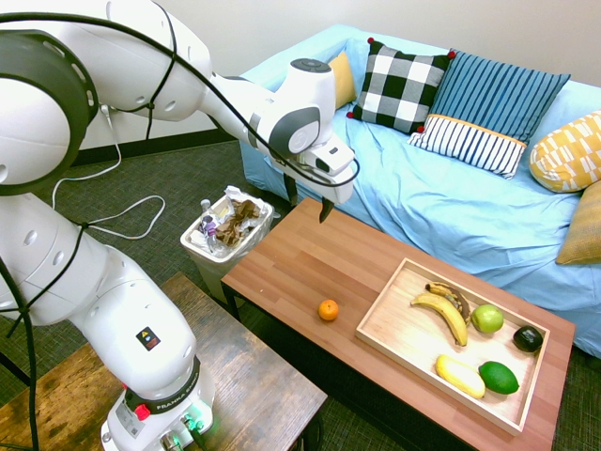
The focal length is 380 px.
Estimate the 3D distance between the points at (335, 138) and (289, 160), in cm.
14.6
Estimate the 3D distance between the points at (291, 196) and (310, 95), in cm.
31.6
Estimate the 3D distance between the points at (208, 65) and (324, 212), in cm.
48.7
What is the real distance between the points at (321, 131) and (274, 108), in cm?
9.1
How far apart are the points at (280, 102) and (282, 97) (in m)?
0.01
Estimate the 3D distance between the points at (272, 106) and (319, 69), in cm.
10.1
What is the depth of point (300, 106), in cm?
60.0
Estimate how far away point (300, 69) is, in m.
0.61
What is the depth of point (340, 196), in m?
0.75
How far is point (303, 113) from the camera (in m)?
0.60
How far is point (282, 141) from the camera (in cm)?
59.1
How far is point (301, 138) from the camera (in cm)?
60.5
